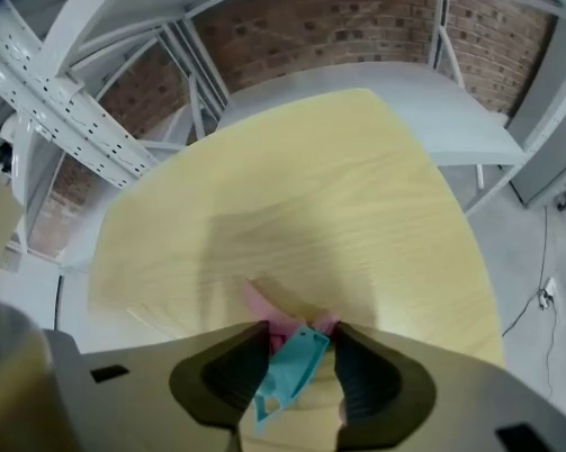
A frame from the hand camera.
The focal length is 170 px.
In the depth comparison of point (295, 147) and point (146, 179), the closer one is point (295, 147).
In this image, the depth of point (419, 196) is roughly 5 in.
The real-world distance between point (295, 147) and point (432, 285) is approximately 7 in.
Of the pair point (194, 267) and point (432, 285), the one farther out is point (194, 267).
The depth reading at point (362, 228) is 5 in.
